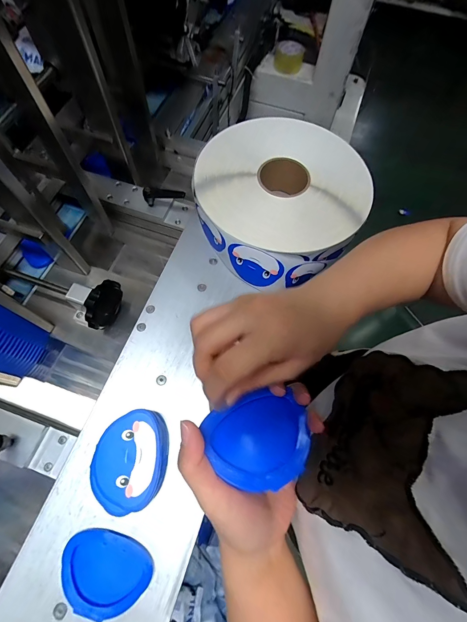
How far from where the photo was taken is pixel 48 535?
33.2cm

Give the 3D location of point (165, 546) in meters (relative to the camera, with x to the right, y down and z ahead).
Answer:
(-0.078, 0.268, 0.339)

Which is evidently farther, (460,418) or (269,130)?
(269,130)

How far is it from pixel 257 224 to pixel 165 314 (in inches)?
7.42

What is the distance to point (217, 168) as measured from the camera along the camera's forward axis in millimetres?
463

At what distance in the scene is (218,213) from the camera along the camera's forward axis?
1.393 feet

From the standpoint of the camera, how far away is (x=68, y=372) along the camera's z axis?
0.445 m

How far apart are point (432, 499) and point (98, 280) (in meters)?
0.520

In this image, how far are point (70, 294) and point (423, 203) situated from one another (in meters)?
1.840

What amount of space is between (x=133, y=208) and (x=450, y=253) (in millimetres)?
462

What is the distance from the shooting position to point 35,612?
0.307 metres

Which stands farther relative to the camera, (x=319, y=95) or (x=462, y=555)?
(x=319, y=95)

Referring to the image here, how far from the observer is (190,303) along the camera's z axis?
1.457ft

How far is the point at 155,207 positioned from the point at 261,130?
0.226m

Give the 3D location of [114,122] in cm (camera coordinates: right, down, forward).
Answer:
(-18.4, -29.2, 45.3)

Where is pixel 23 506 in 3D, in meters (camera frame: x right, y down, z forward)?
(-0.268, 0.248, 0.380)

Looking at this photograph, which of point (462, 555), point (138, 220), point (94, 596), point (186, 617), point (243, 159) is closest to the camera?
point (462, 555)

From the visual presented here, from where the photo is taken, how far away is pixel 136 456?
0.322 meters

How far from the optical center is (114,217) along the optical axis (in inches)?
21.12

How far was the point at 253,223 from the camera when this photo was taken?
1.407 ft

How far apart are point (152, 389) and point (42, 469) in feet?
0.510

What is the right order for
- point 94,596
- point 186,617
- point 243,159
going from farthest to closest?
point 186,617 → point 243,159 → point 94,596

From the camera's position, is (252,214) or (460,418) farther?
(252,214)
